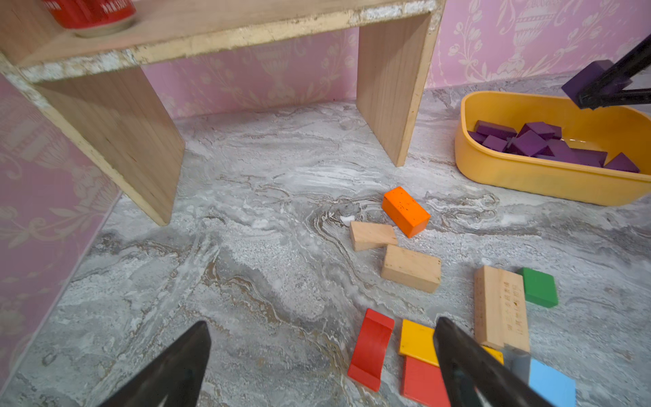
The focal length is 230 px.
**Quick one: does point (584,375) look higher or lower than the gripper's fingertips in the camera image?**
lower

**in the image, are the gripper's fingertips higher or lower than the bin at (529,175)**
lower

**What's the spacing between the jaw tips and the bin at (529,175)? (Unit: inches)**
approx. 14.1 inches

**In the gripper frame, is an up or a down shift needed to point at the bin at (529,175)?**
down

